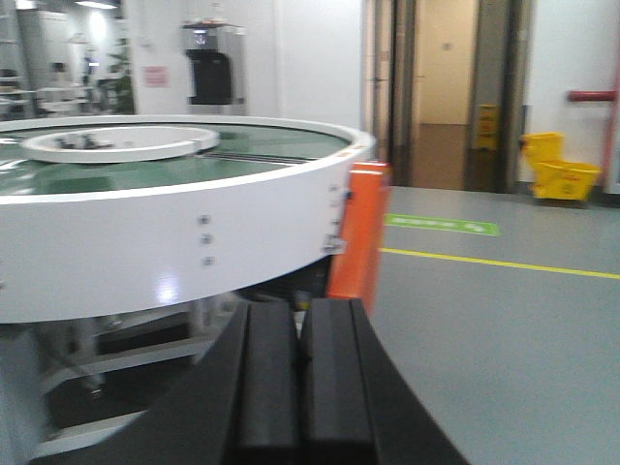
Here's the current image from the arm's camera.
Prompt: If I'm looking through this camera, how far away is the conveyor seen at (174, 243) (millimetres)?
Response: approximately 901 millimetres

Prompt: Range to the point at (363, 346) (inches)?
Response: approximately 3.9 inches

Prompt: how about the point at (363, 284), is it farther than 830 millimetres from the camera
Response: yes

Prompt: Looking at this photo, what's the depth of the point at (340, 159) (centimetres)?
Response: approximately 118.5 centimetres

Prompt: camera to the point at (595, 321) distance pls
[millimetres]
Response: approximately 2041 millimetres

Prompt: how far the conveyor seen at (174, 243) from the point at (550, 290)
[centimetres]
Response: approximately 207.3 centimetres

